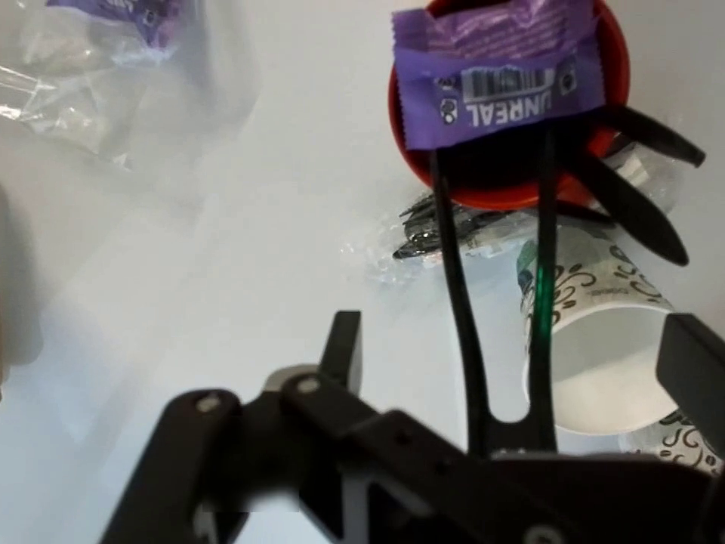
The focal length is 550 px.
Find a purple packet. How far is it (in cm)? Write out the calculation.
Position in the image: (499, 63)
Edges: (398, 82), (599, 58)
Size in pixels = √((599 - 398)² + (82 - 58)²) = 202 px
Physical size ≈ 7.0 cm
Distance = focal length · physical size / size in pixels = 550 · 7.0 / 202 = 19.1 cm
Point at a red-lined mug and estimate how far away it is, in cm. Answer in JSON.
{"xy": [512, 197], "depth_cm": 22.7}
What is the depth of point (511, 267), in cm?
36.9
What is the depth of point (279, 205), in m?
0.346
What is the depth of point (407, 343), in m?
0.408
